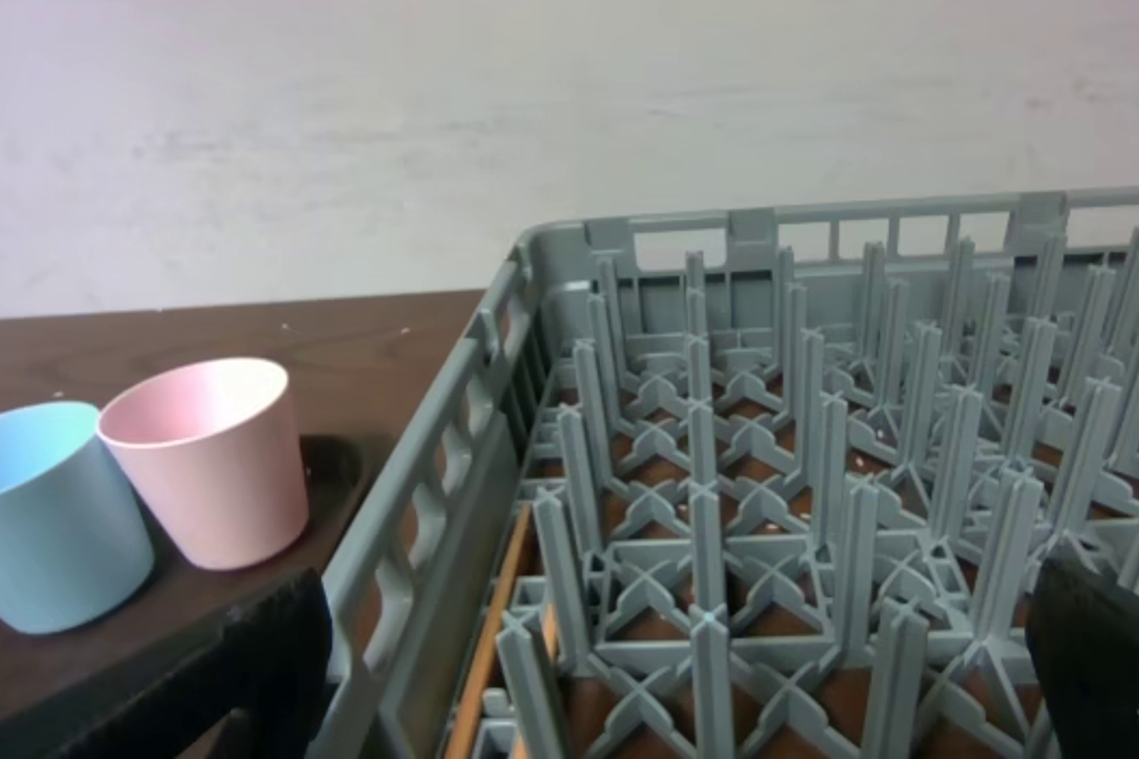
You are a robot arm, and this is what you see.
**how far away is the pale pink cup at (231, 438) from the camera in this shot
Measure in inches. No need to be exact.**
The camera is 12 inches from the pale pink cup at (231, 438).

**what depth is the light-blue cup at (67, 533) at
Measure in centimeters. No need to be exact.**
Close to 29 centimeters.

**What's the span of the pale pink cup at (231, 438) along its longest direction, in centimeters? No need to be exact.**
It's 10 centimeters long.

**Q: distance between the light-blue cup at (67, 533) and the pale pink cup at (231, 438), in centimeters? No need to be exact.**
Roughly 8 centimeters in a straight line.

